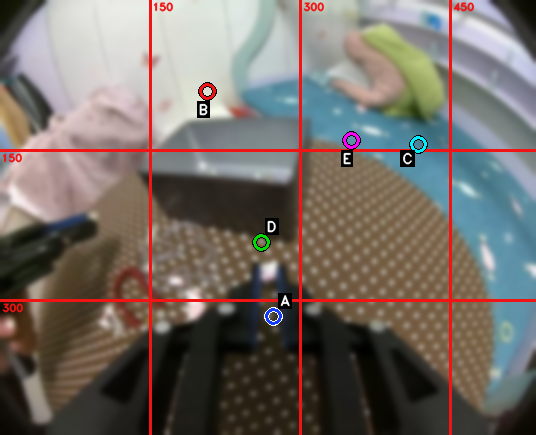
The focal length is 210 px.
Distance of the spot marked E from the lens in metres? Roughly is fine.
Maybe 0.75 m.
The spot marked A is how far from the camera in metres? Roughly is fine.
About 0.14 m.
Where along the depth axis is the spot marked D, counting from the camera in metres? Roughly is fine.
Estimated at 0.18 m.
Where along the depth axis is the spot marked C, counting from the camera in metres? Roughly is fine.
The depth is 0.71 m.
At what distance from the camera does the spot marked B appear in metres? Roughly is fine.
I'd say 1.16 m.
